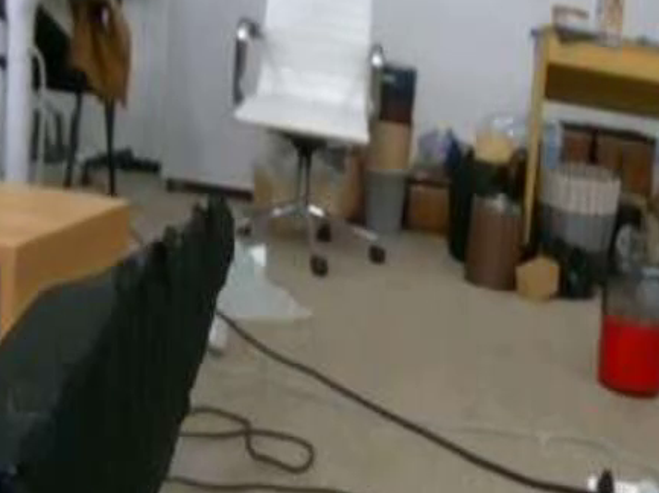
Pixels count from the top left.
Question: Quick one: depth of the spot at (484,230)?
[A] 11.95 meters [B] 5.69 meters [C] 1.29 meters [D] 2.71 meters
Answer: [D] 2.71 meters

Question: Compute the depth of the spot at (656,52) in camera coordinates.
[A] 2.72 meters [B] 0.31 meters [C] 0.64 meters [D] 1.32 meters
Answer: [A] 2.72 meters

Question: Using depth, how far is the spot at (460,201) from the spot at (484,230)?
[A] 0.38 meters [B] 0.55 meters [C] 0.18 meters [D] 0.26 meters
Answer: [A] 0.38 meters

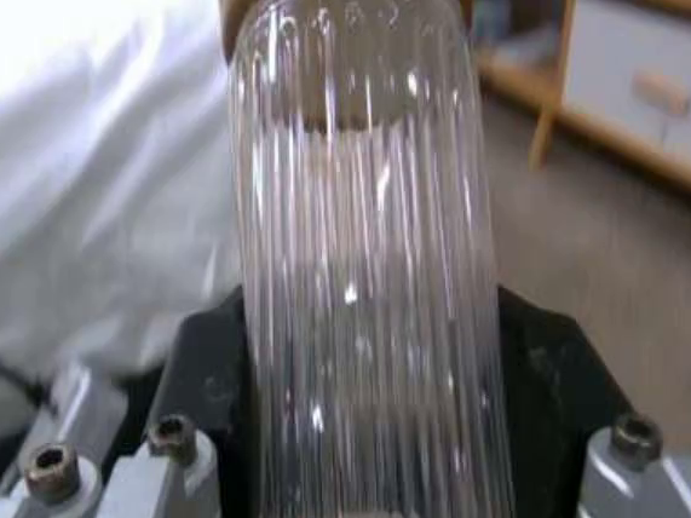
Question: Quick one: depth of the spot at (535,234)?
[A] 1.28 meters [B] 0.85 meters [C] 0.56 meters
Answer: [A] 1.28 meters

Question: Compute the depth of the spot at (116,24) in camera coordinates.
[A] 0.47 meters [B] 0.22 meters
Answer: [A] 0.47 meters

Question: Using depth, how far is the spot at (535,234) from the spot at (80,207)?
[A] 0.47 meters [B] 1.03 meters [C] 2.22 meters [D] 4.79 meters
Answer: [B] 1.03 meters

